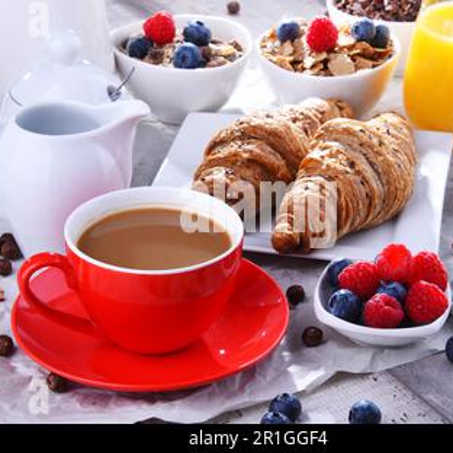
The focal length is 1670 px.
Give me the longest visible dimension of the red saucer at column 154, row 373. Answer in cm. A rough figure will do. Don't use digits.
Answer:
Sixteen centimetres.
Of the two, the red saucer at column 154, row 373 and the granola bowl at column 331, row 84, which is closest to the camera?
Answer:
The red saucer.
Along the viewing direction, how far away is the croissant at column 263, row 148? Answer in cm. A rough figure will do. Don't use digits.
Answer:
One hundred fourteen centimetres.
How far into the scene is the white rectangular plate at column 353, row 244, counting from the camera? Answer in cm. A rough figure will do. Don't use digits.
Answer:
One hundred ten centimetres.
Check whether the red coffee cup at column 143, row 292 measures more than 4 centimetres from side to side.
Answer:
Yes.
